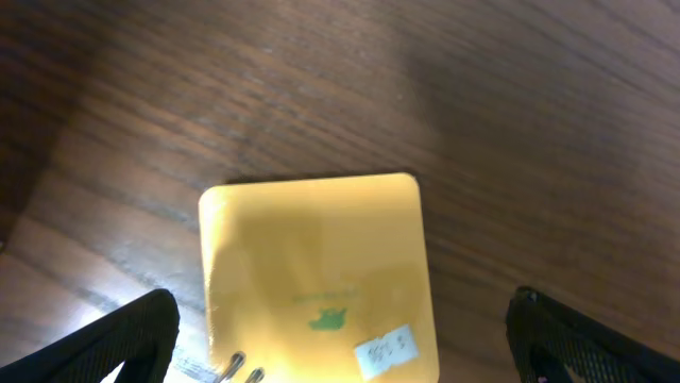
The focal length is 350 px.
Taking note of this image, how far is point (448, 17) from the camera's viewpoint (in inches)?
6.06

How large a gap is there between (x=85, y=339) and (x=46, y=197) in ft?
0.28

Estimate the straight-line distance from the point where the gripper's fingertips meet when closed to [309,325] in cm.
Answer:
2.9

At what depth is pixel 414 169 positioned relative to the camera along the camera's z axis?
5.69 inches

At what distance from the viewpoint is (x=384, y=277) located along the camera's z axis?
0.13m

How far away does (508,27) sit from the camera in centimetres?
15.7

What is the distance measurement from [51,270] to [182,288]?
0.05 meters

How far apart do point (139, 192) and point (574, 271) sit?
183 mm

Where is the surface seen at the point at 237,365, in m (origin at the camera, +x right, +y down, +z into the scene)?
(-0.033, 0.059, 0.115)

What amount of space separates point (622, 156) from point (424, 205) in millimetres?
100

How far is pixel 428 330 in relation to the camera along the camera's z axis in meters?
0.13

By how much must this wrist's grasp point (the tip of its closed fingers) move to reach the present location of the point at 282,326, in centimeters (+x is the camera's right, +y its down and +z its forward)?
(-1.9, 1.2, 2.4)

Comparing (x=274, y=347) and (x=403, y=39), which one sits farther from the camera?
(x=403, y=39)

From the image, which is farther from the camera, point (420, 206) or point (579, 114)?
point (579, 114)

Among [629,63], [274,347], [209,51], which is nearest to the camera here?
[274,347]

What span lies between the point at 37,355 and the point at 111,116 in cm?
9.5

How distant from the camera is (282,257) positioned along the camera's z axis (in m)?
0.12

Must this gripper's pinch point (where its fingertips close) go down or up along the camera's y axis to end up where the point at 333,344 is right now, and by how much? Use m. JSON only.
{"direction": "down", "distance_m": 0.019}

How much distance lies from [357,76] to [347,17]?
26mm

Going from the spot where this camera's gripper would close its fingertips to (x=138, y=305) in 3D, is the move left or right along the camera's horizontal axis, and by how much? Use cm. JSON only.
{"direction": "left", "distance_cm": 4.7}

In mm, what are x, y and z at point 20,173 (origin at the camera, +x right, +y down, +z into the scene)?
(-115, -6, 124)

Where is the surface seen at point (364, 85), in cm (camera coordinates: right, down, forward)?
(1.2, -4.4, 14.5)

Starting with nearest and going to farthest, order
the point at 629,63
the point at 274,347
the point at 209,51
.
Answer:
the point at 274,347, the point at 209,51, the point at 629,63

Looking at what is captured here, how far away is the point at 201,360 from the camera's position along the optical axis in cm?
12.6

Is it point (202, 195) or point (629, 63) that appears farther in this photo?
point (629, 63)

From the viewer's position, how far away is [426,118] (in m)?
0.15

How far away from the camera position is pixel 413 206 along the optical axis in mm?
133
